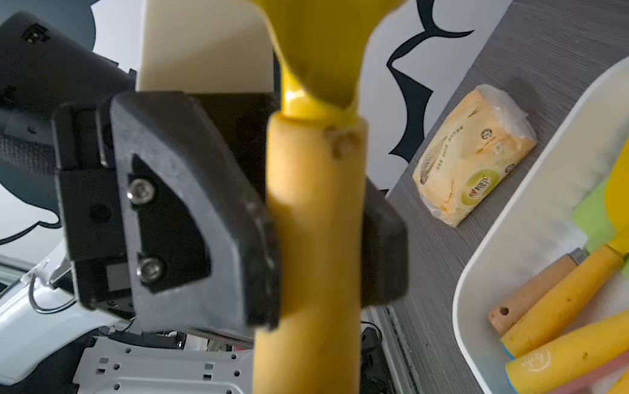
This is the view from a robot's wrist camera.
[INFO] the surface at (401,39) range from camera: 22.0 inches
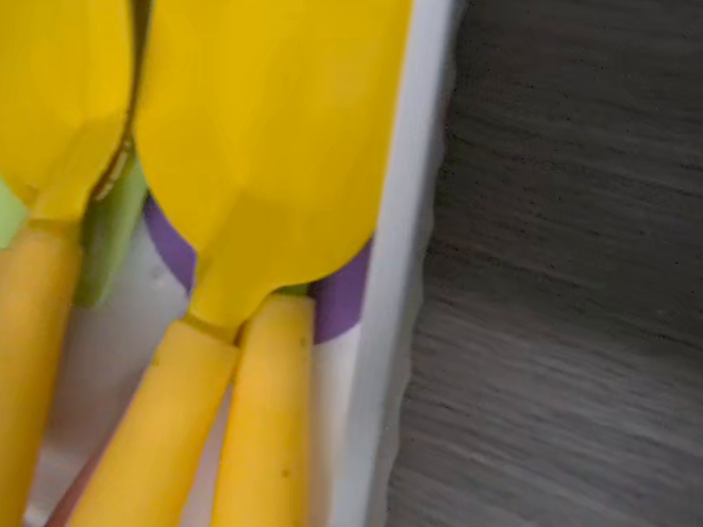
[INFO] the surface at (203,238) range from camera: 6.3 inches
